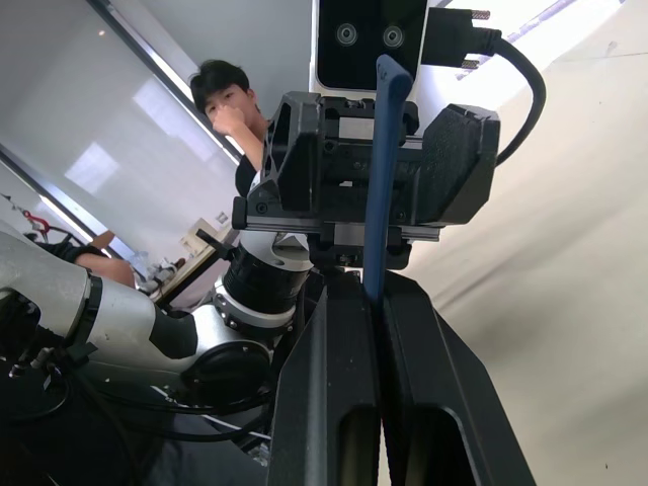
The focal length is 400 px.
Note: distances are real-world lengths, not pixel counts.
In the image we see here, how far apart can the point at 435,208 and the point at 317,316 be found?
62mm

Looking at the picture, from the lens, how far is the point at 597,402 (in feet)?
0.604

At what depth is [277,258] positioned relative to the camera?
270 millimetres

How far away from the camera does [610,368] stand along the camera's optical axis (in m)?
0.193

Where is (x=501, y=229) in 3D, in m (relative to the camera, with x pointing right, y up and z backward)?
(0.156, 0.012, -0.346)

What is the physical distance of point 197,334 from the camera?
1.007ft

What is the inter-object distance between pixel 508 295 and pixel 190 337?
0.769 ft

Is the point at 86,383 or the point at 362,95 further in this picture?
the point at 86,383

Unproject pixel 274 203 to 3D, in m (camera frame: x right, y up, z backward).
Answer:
(-0.017, 0.014, -0.144)

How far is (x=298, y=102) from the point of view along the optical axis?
0.116 m

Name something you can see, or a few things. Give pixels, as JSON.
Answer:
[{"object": "dark-haired person", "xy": [236, 112]}]

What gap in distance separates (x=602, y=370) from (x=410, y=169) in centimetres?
15.2

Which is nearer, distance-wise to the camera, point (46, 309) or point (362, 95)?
point (362, 95)

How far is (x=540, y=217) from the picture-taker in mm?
323

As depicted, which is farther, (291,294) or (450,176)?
(291,294)

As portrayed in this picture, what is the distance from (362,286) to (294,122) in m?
0.056

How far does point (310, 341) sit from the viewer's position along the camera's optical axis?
7.0cm

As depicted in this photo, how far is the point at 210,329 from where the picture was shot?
305mm
